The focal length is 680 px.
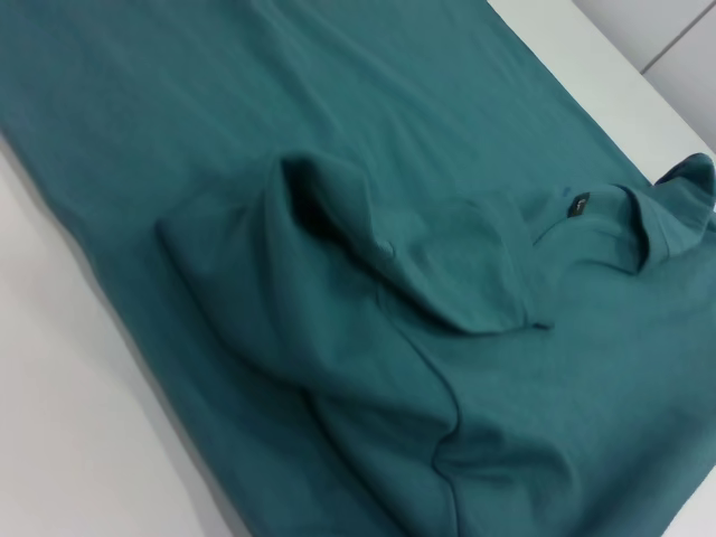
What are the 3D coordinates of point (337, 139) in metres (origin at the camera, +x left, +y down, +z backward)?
(0.007, -0.069, -0.353)

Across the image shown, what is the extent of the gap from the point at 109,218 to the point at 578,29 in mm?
742

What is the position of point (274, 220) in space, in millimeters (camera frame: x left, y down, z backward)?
(28, -19, -252)

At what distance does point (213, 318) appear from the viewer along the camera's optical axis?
244mm

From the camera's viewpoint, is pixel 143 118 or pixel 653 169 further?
pixel 653 169

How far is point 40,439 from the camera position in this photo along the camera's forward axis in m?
0.188

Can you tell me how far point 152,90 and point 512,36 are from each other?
44.2 centimetres

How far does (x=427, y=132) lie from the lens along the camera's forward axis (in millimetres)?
424

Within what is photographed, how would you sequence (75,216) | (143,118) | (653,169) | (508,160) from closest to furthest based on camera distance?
(75,216), (143,118), (508,160), (653,169)

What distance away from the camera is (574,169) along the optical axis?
52.5 cm

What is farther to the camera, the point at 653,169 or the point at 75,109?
the point at 653,169

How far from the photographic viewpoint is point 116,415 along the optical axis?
0.204 metres

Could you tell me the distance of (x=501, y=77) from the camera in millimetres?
559

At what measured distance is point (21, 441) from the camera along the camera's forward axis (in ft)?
0.605

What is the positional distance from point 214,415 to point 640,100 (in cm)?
72.1

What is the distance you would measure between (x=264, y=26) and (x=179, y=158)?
133 millimetres

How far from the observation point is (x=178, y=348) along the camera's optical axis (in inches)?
9.05

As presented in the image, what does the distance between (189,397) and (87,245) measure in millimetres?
64

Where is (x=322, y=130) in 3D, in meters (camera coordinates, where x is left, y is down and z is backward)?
(0.014, -0.074, -0.351)

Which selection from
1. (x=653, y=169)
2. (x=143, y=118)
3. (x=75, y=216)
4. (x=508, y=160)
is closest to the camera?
(x=75, y=216)

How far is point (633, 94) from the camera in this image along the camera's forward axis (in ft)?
2.577

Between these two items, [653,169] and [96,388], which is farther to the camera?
[653,169]

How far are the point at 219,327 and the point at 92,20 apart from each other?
156 millimetres
